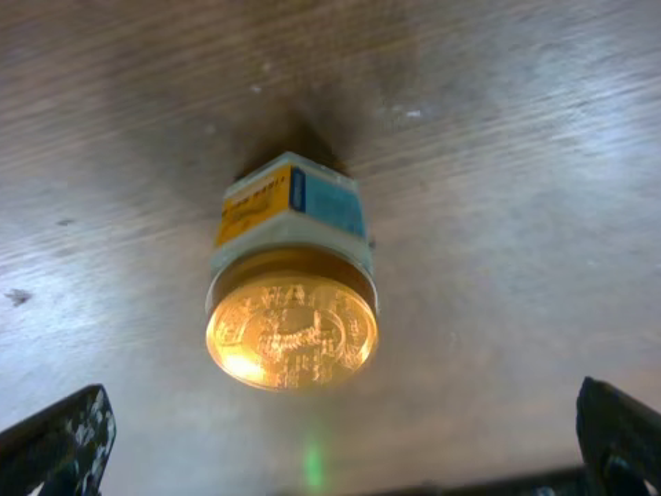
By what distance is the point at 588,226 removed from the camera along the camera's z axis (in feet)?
0.49

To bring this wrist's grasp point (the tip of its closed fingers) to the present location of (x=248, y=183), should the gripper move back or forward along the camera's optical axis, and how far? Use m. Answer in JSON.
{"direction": "forward", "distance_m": 0.030}

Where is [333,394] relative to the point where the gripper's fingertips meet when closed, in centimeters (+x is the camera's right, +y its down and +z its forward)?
(0.2, 3.3, 11.0)

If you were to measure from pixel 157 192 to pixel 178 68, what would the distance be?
38 millimetres

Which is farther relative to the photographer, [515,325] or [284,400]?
[284,400]

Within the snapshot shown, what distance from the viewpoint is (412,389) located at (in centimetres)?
20.6

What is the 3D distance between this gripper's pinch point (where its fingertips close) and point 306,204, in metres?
0.05

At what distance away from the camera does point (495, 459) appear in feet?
0.84

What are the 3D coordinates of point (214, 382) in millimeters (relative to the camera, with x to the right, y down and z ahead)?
(-51, 58, 194)

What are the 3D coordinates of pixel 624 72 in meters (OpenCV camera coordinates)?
(0.078, -0.046, 0.117)

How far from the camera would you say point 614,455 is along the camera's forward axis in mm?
75

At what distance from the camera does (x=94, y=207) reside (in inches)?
5.30

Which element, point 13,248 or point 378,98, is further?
point 13,248

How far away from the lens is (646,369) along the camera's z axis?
20.6 centimetres

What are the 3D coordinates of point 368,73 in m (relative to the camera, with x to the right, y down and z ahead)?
(0.010, -0.044, 0.114)

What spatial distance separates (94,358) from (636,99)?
8.18 inches

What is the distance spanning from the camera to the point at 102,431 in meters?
0.09

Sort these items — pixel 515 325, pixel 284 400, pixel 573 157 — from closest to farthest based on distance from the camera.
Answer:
pixel 573 157 < pixel 515 325 < pixel 284 400

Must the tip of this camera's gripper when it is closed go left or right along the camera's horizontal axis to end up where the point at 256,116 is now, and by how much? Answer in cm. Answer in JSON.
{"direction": "left", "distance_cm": 1.9}

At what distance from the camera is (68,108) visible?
115 millimetres

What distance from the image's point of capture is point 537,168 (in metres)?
0.14

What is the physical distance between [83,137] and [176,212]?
3.3 cm

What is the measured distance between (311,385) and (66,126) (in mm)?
94

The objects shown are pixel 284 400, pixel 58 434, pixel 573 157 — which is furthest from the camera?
pixel 284 400

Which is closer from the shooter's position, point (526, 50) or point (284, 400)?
point (526, 50)

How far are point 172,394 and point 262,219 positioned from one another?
5.10 inches

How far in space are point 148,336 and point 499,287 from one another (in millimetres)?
135
